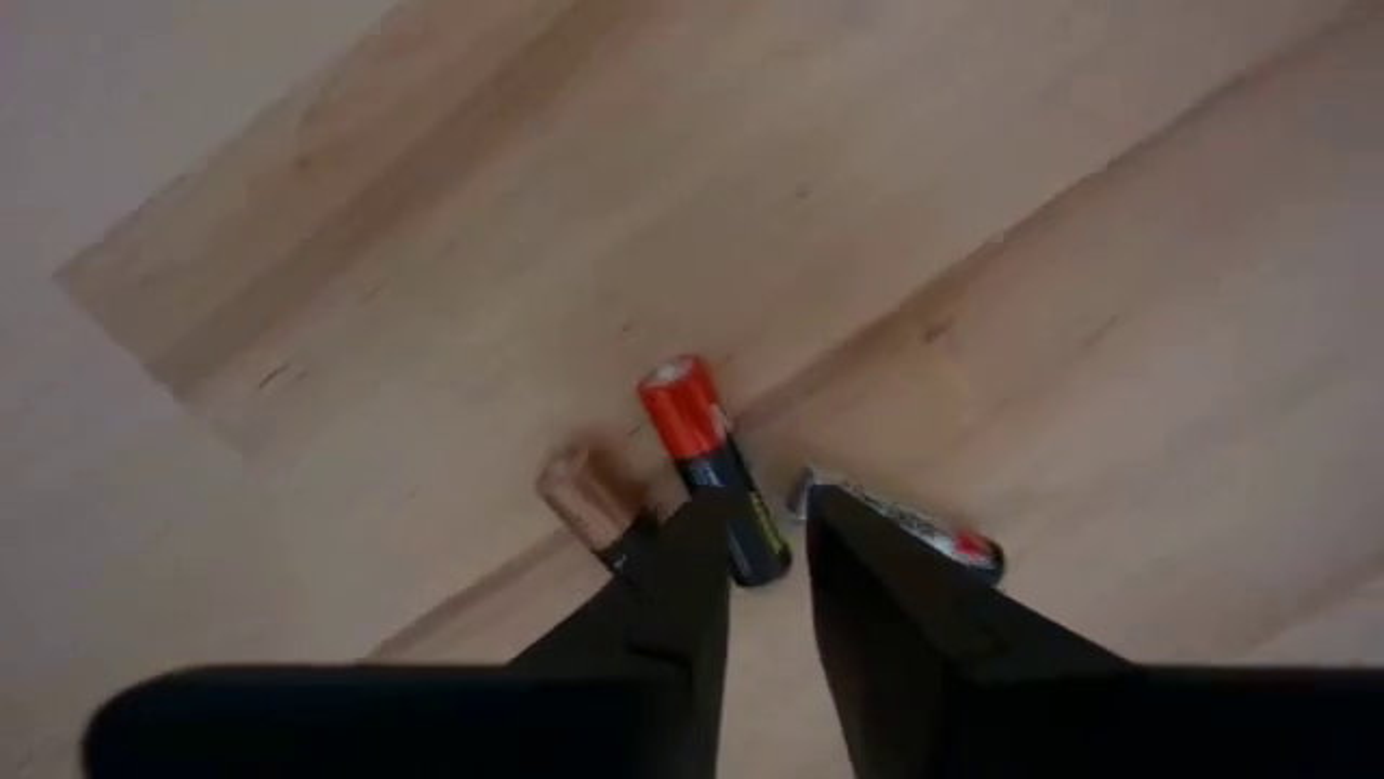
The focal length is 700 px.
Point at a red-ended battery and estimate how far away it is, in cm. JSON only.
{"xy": [680, 397], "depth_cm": 13.0}
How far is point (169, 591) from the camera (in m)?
0.143
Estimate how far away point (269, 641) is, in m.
0.149
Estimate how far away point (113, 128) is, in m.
0.114
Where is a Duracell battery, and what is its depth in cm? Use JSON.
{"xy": [593, 498], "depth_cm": 14.1}
